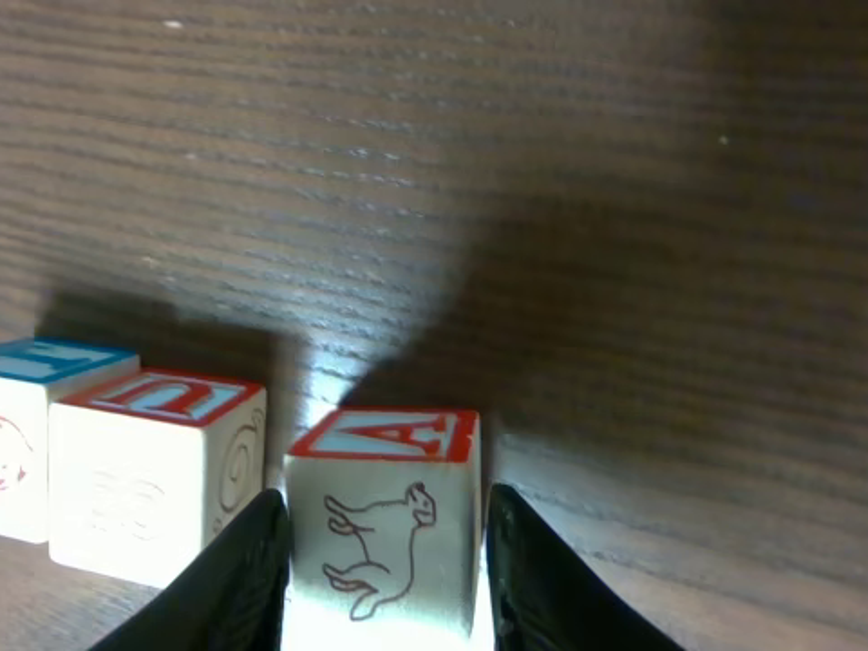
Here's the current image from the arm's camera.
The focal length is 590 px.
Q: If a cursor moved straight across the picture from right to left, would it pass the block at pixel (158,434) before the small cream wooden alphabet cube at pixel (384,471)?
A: no
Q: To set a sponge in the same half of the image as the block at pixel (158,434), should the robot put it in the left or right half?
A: left
